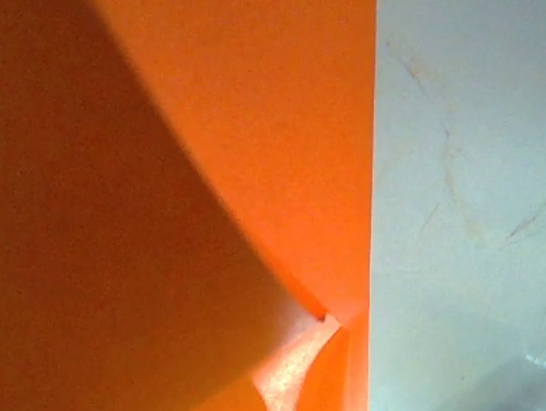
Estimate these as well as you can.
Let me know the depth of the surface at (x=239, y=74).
6.7 centimetres.
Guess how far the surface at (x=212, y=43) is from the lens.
6.3 centimetres.
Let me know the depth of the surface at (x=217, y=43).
6.4 centimetres.
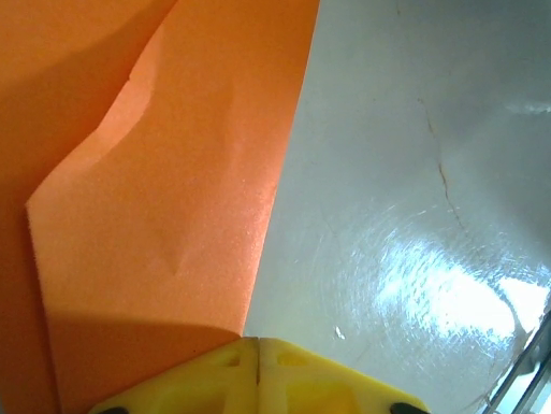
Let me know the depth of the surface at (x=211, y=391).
7.1 centimetres.
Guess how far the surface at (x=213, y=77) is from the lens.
7.4 centimetres.
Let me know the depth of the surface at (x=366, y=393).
6.8 centimetres.
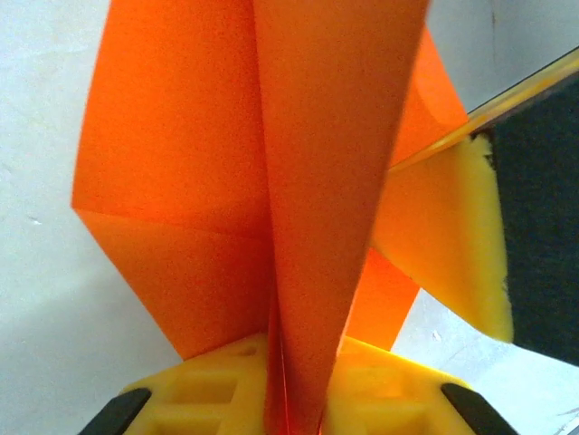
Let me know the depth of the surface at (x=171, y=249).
8.7 centimetres.
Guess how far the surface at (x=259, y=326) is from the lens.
9.7 centimetres.
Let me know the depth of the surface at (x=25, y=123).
7.2 centimetres.
